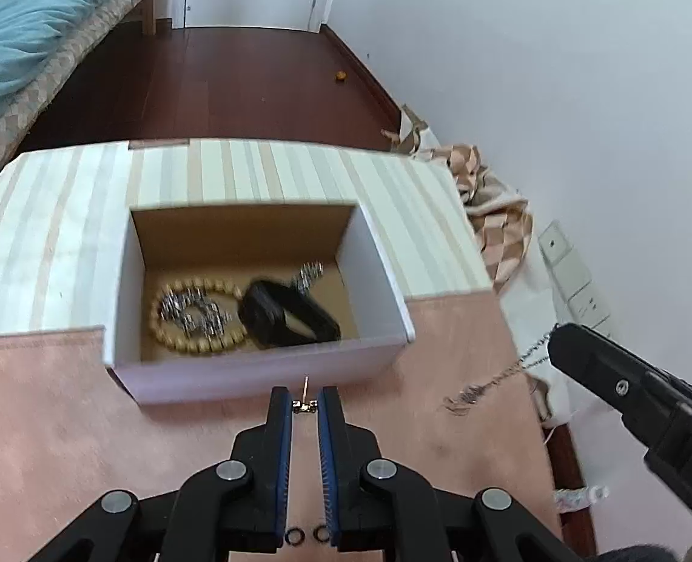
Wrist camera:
The open white cardboard box at 263,374 — depth in millimeters? Answer in JSON.

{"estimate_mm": 213}

Checking: how far is the pink table at 26,465 from my camera right now in millimeters? Answer in JSON.

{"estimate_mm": 159}

I'd like to know which is nearer the camera: the surface at 245,221 or the surface at 445,113. Answer in JSON.

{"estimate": "surface at 245,221"}

Roughly how far is the open white cardboard box at 263,374 from the pink table at 26,465 in the actual scene in millimeters? Answer in JSON.

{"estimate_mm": 188}

Can you tell how far the surface at 317,542 is from the camera in millimeters? Answer in JSON.

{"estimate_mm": 198}

